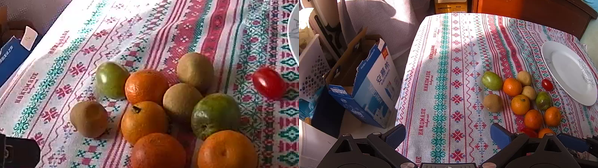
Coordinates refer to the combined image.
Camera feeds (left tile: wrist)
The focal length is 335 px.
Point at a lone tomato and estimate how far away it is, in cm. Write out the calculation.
Pixel: (268, 82)
Endpoints: (256, 70), (283, 97)
Apparent size = √((283 - 256)² + (97 - 70)²) = 38 px
Real size ≈ 2.6 cm
Distance = focal length × real size / apparent size = 335 × 2.6 / 38 = 22.9 cm
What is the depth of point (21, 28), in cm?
60.2
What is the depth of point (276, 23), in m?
0.277
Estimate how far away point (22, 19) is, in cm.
59.8
